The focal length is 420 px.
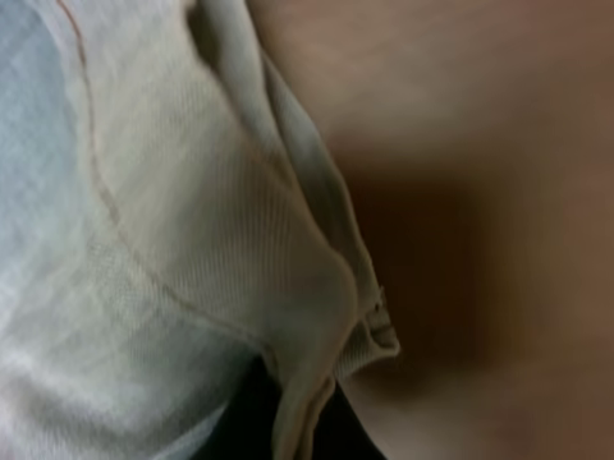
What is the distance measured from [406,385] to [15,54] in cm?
13.7

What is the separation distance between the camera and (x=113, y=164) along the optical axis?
0.107 metres

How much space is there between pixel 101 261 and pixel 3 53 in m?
0.066

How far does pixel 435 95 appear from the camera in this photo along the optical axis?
0.306 feet

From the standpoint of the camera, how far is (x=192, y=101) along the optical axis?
0.100 m

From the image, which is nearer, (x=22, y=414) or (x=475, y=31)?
(x=475, y=31)

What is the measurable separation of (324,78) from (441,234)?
4.5cm

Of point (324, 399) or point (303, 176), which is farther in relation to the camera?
point (303, 176)

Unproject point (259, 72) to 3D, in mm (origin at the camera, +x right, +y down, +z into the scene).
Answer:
(-11, -38, 98)

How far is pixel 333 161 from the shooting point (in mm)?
98

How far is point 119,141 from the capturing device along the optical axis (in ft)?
0.348

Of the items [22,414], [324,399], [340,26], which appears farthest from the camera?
[22,414]

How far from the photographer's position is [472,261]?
96mm

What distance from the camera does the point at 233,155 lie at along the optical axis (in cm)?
10.0

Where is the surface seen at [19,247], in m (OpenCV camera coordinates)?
(-0.086, 0.005, 0.120)

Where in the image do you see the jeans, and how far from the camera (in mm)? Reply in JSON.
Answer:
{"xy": [76, 257], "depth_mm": 114}

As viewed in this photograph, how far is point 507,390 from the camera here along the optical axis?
9.8 cm

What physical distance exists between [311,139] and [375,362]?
56 millimetres
